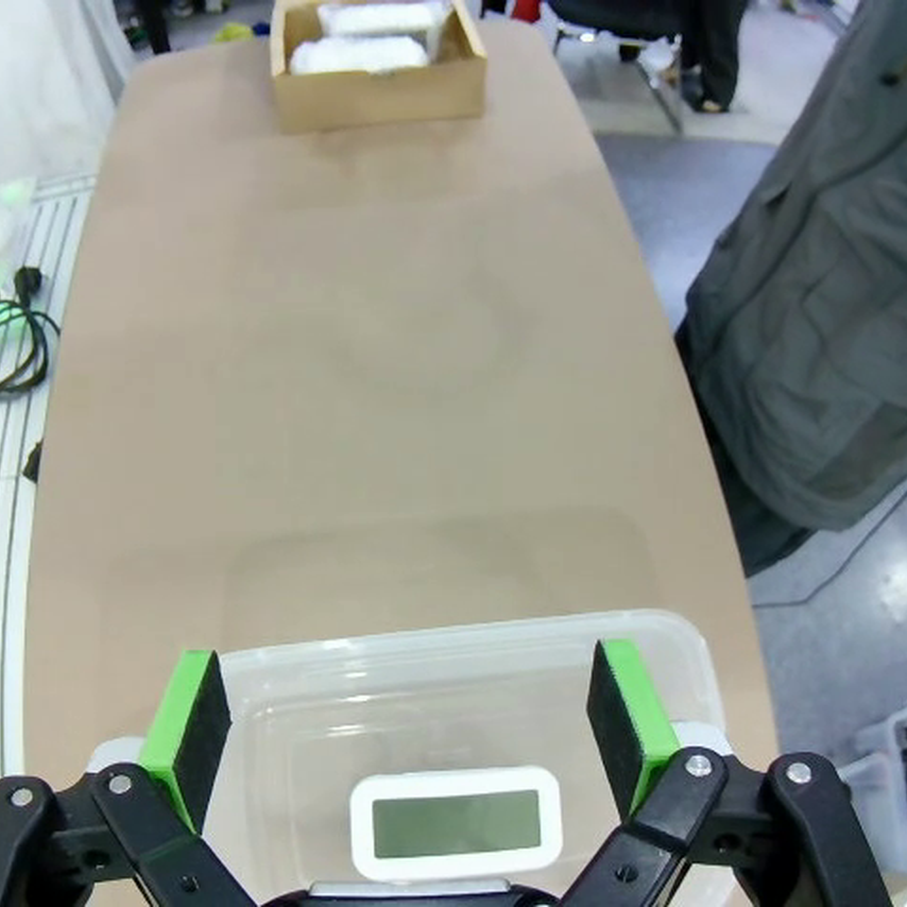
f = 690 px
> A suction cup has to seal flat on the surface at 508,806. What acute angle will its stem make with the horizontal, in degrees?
88 degrees
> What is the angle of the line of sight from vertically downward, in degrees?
26 degrees
